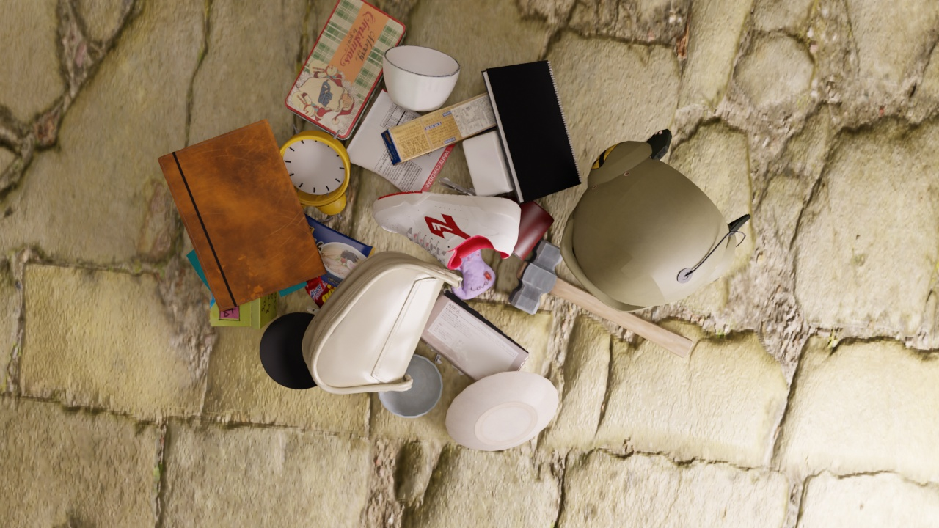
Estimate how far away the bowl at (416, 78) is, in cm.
102.1
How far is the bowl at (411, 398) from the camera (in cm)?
111.0
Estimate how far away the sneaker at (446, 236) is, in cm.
103.4
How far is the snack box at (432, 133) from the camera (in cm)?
104.3
